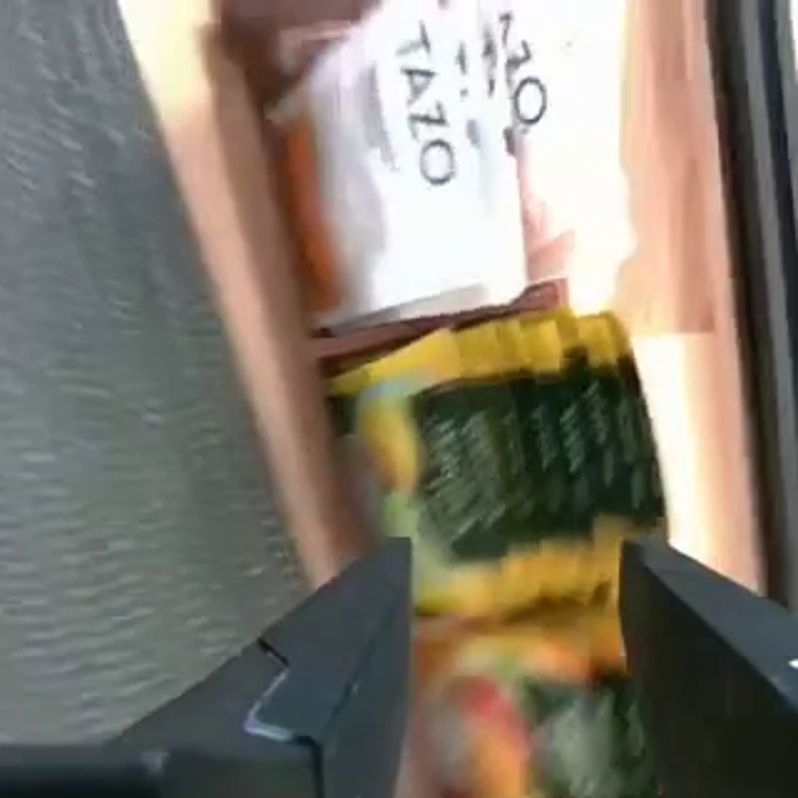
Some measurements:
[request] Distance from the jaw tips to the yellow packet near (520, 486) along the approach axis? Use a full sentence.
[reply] Along where the gripper points, the separation between its tips and the yellow packet near (520, 486) is 7.7 cm.
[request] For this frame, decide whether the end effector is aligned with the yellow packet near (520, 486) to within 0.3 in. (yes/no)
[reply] No
